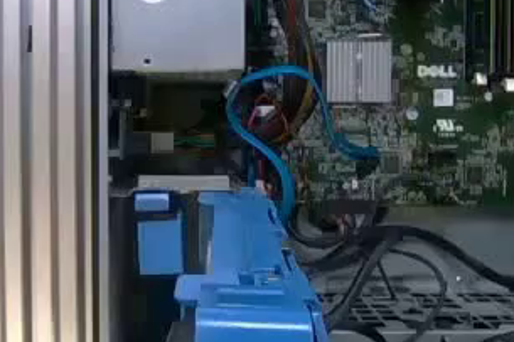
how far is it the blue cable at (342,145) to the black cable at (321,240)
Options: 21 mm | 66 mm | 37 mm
66 mm
